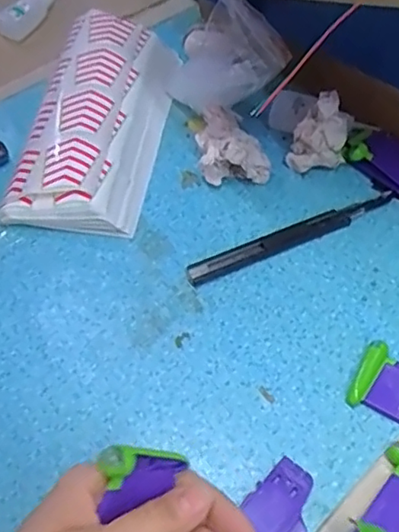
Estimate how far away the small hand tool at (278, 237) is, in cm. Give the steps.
Edge pixels: (188, 278), (393, 195)
Physical span across the line of sight ≈ 16.0 cm
Apparent span = √((393 − 188)² + (278 − 195)²) = 221 px
Focal length ≈ 600 px
Distance from the camera = focal length × physical span / apparent span = 600 × 16.0 / 221 = 43.4 cm
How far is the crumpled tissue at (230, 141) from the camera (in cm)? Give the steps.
Edge pixels: (198, 163), (270, 163)
Physical span across the line of sight ≈ 5.7 cm
Apparent span = 270 − 198 = 72 px
Distance from the camera = focal length × physical span / apparent span = 600 × 5.7 / 72 = 47.5 cm
